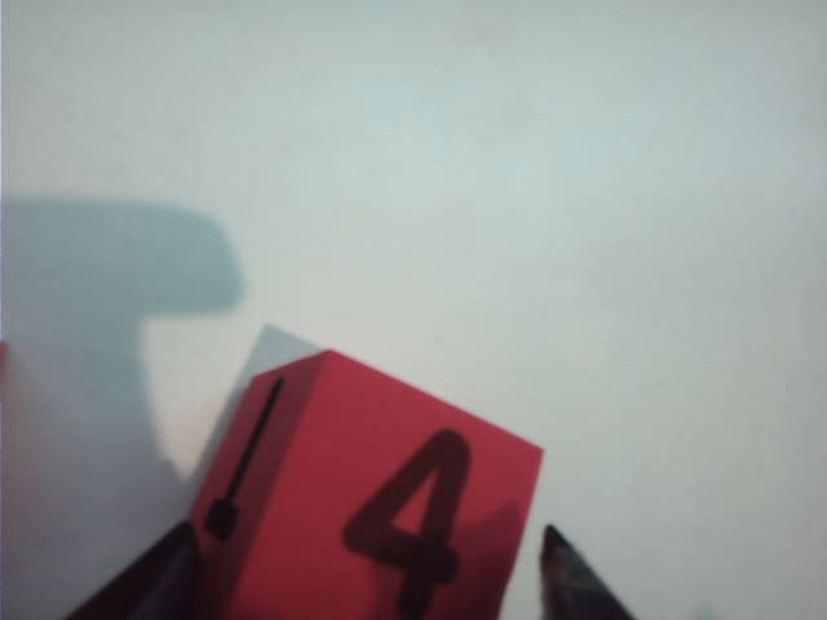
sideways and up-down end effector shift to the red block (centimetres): 0 to the left, 1 up
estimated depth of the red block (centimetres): 9
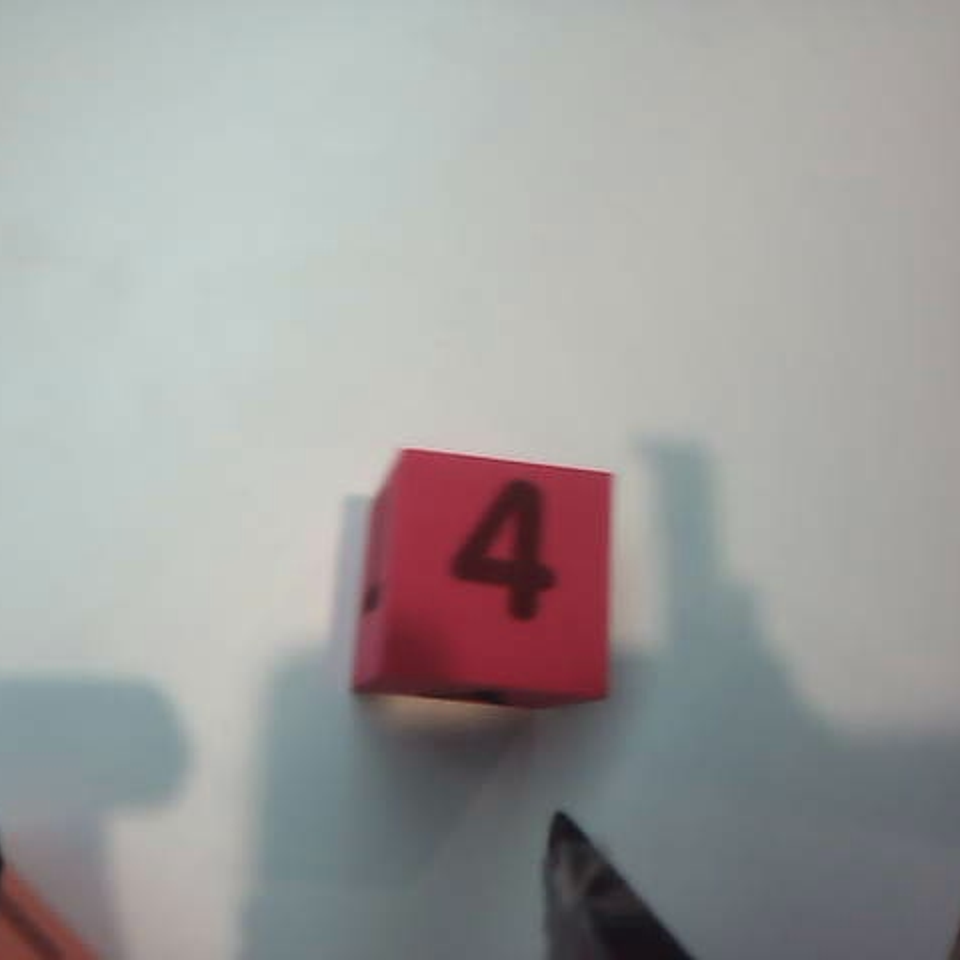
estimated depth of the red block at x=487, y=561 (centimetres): 20
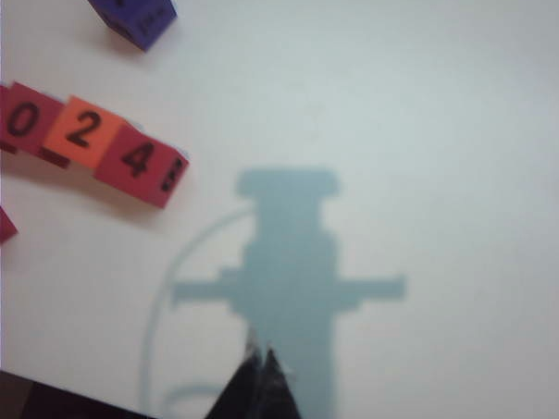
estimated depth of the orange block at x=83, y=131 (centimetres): 35
